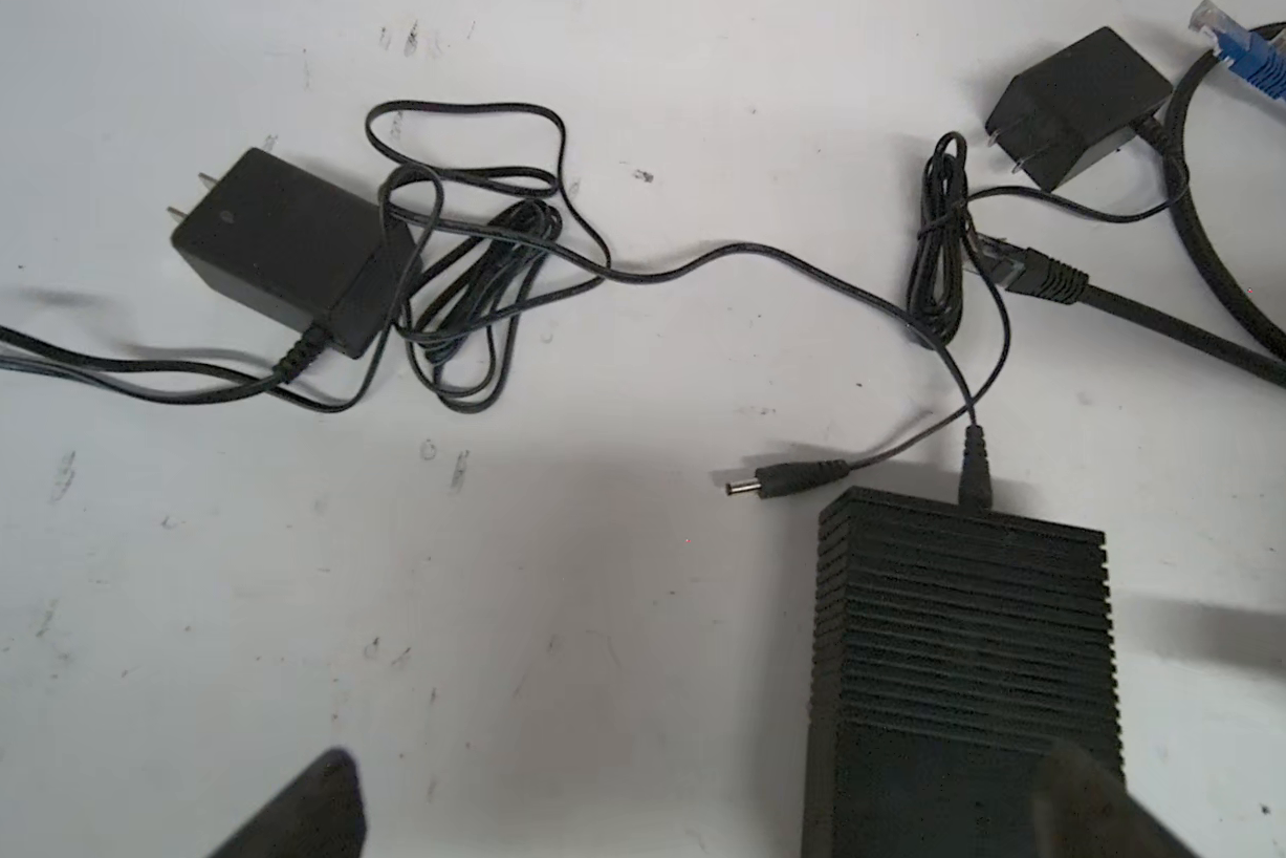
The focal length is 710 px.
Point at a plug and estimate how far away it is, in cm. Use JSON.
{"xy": [283, 238], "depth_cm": 18.8}
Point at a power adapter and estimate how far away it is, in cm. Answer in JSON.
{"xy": [961, 644], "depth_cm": 16.3}
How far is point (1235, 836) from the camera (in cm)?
17.7
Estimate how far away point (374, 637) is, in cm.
17.4
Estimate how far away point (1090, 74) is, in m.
0.245
